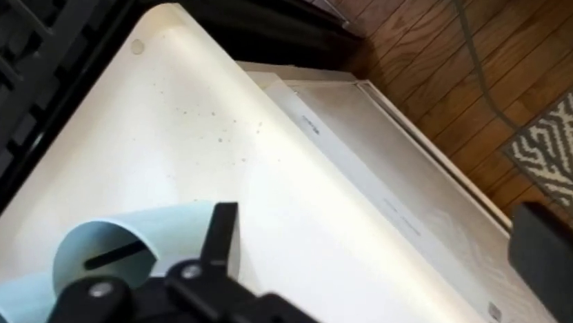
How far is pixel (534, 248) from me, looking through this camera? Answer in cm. 14.6 centimetres
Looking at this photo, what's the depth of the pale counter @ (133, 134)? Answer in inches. 17.2 inches
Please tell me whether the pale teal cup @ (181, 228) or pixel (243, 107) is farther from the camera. pixel (243, 107)
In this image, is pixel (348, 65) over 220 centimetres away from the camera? no
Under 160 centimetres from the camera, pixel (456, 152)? yes
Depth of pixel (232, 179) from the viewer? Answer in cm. 41.0 centimetres
